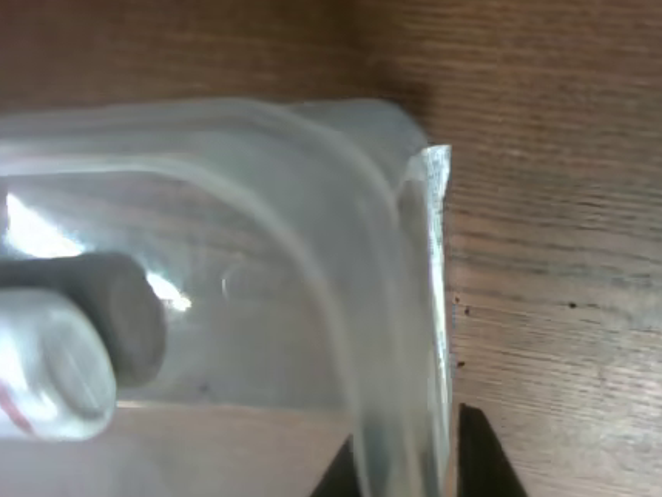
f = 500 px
Q: Shift the hand to face the container located at 253,196: how much over and up or down (cm)? Answer in a sentence.
A: The in-plane displacement between the gripper axis and the container located at 253,196 amounts to 4.6 centimeters to the left and 2.4 centimeters up.
Q: How much lateral travel brings the tool tip in line with the white bottle (cm)? Answer in a sentence.
A: The left/right displacement of the white bottle relative to the tool tip is 12.6 centimeters to the left.
Q: How far ahead of the fingertips is the container located at 253,196, measured along the gripper's pointing direction (cm)? Answer in a sentence.
A: The forward distance from the fingertips along the approach axis to the container located at 253,196 is 7.8 centimeters.
Q: From the tips of the fingers, how far forward along the approach axis is the white bottle (cm)? Answer in a sentence.
A: In the pointing direction, the distance still to close between the jaws and the white bottle is 6.0 centimeters.
